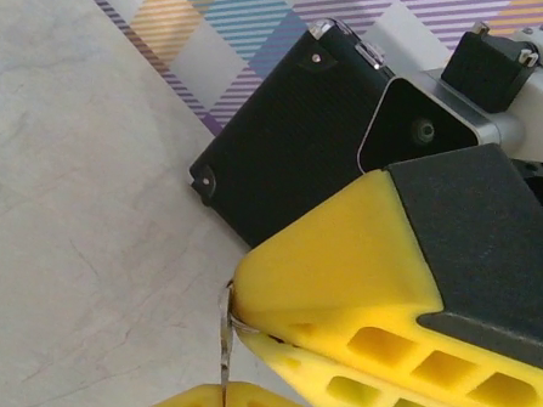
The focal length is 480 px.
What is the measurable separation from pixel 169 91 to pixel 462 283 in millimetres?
582

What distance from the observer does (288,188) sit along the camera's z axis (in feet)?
1.484

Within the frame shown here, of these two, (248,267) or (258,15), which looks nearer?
(248,267)

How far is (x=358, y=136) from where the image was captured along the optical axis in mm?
412

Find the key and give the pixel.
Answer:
[225,351]

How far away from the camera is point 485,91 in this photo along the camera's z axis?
16.2cm

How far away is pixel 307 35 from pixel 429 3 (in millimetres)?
214

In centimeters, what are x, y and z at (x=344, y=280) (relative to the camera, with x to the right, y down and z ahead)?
(1.3, 1.4, 8.7)

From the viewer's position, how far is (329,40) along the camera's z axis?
0.400 meters

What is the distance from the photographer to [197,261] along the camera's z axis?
43.9 cm

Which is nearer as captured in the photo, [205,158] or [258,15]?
[205,158]

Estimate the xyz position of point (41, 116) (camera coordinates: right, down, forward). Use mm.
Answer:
(-212, -81, 424)

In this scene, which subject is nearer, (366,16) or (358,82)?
(358,82)

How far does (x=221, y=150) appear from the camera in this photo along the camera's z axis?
46.4cm

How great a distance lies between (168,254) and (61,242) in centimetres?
9.9

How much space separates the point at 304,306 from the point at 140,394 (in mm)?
267

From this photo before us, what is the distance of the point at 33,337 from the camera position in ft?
0.936

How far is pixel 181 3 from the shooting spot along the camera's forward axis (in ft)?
2.164
